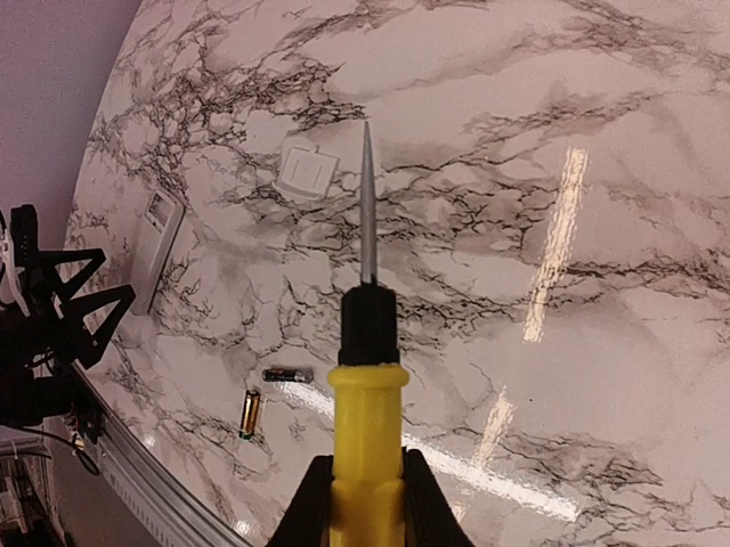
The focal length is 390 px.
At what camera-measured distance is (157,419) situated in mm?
370

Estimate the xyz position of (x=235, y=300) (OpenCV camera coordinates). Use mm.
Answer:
(-100, 25, 317)

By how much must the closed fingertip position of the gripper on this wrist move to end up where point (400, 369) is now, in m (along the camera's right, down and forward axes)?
(0.007, -0.030, -0.012)

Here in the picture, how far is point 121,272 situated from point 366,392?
451 mm

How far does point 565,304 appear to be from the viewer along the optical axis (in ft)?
0.644

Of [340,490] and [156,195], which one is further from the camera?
[156,195]

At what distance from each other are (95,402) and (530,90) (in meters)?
0.610

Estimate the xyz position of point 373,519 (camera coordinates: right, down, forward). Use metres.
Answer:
(0.004, 0.053, 0.072)

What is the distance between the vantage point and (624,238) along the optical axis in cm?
18.2

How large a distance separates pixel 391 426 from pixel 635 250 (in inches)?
7.14

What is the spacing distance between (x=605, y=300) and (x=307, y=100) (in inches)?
10.15

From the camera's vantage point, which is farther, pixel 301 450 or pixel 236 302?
pixel 236 302

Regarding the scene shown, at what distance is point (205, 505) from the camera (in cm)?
32.8

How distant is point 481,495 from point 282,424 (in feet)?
0.513

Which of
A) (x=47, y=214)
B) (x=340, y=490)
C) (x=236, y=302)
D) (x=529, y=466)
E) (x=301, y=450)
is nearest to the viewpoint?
(x=340, y=490)

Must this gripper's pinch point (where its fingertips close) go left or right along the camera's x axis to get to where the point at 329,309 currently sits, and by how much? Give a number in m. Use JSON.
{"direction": "left", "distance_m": 0.021}

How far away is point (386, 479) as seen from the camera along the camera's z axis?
7.6cm

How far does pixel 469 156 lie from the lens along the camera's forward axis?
0.229 metres

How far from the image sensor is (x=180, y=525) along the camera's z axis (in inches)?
13.69

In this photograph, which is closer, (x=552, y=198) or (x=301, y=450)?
(x=552, y=198)

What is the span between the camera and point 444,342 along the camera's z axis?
9.03 inches

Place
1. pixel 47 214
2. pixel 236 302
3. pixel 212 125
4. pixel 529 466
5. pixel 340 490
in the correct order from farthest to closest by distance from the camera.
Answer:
pixel 47 214
pixel 212 125
pixel 236 302
pixel 529 466
pixel 340 490

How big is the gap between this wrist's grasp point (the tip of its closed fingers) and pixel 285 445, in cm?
21.4

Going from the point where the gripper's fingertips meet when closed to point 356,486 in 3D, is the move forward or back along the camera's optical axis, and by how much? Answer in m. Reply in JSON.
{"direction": "back", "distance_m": 0.020}

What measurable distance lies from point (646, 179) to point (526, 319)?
10.8 cm

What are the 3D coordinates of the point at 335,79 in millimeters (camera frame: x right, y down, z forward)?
(-16, -150, 284)

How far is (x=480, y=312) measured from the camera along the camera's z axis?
220 millimetres
